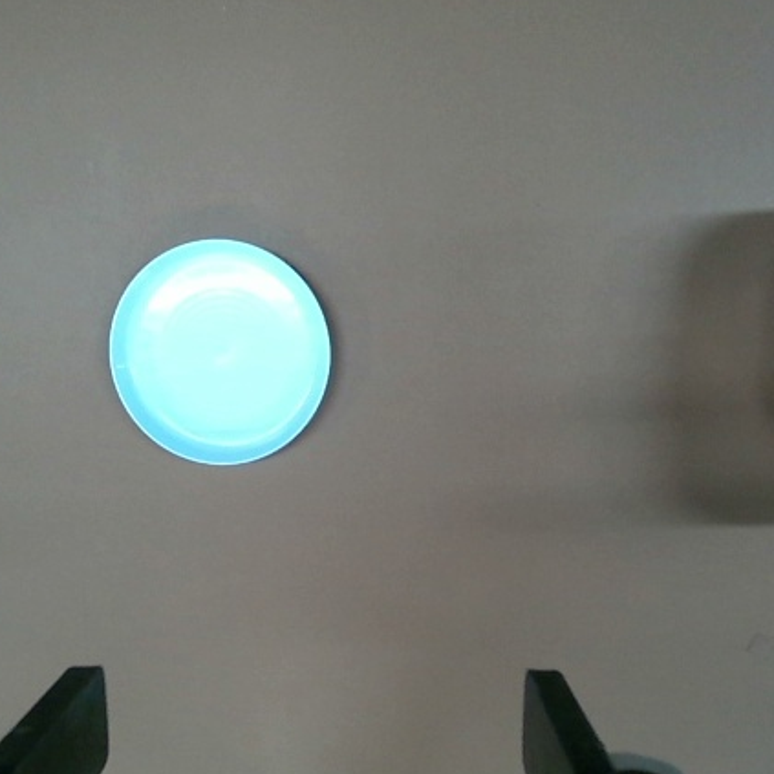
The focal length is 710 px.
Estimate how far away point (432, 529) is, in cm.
61.9
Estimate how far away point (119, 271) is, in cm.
59.8
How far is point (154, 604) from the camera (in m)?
0.645
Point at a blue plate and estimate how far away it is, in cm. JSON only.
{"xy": [220, 352], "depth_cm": 59.8}
